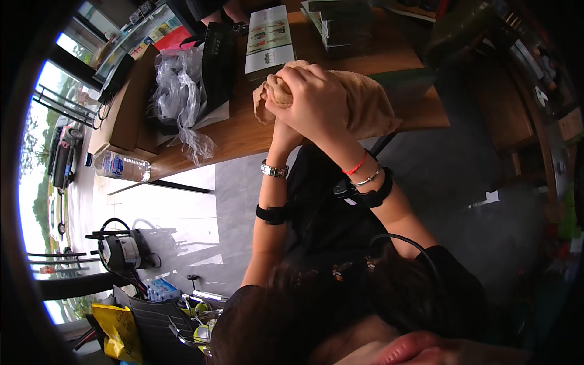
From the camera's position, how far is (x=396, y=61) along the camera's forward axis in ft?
1.20

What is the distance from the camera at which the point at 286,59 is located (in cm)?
30.3

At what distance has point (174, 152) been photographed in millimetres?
391

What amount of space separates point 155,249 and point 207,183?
36.15 inches

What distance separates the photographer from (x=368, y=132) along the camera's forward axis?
1.126 feet

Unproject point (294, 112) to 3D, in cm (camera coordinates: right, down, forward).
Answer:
(-1.4, -9.5, 23.2)

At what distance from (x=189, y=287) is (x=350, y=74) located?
1629mm

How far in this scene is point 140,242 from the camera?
1.19m

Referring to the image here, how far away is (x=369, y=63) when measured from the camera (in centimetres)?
37.2

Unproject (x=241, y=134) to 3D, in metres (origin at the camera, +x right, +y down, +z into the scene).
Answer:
(-0.140, -0.111, 0.388)

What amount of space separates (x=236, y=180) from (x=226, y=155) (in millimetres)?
915

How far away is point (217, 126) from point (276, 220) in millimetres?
260

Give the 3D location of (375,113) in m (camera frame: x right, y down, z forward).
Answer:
(0.132, -0.133, 0.313)

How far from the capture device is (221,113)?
0.38 metres

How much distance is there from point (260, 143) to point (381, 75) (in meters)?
0.27

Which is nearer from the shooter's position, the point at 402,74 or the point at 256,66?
the point at 402,74

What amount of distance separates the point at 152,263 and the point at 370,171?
1907 mm

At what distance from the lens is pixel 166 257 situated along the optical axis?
1.18m

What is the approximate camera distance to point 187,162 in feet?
1.30
